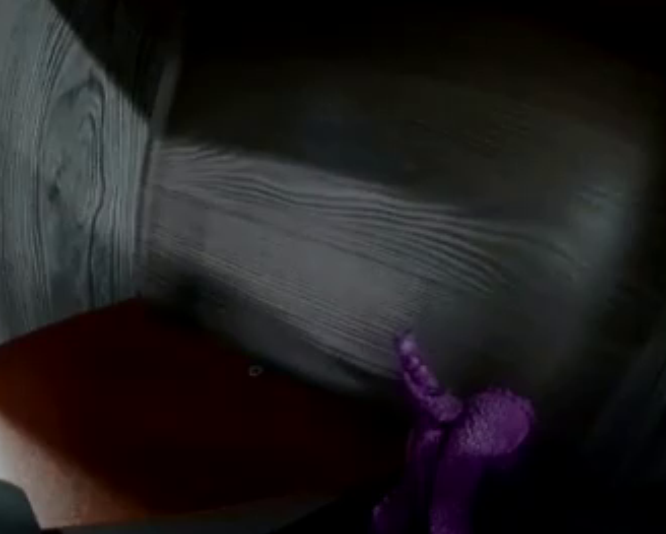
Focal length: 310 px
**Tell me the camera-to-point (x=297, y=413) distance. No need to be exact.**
The depth is 15 centimetres.

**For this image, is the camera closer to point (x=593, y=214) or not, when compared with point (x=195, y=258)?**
yes

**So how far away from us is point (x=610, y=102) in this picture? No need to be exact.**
That's 8 centimetres.

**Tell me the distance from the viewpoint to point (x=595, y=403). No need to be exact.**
Looks like 10 centimetres.

